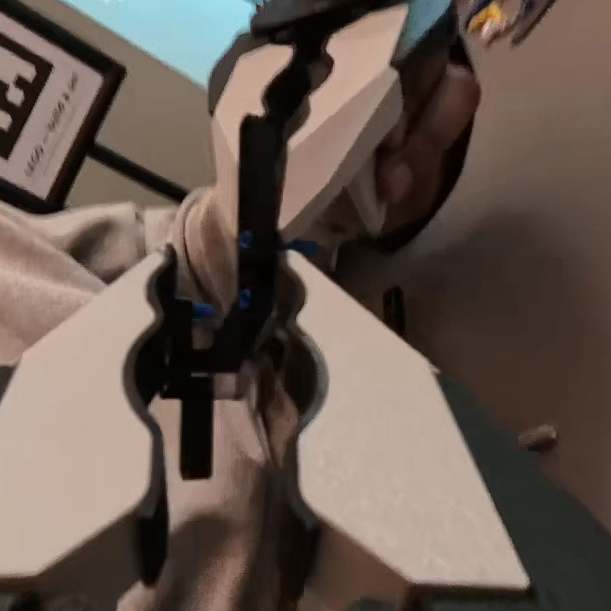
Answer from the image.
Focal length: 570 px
Of pixel x=507, y=96 and pixel x=261, y=409, the more remote from the camera is pixel x=261, y=409.
Comparing how far pixel x=10, y=459 and pixel x=483, y=228 are from the camera, the farther is pixel x=483, y=228.
Seen from the camera, pixel x=91, y=14 lies at a depth of 154.3 in.
Measured from the camera, the farther of pixel x=143, y=45 and pixel x=449, y=79 is pixel x=143, y=45.
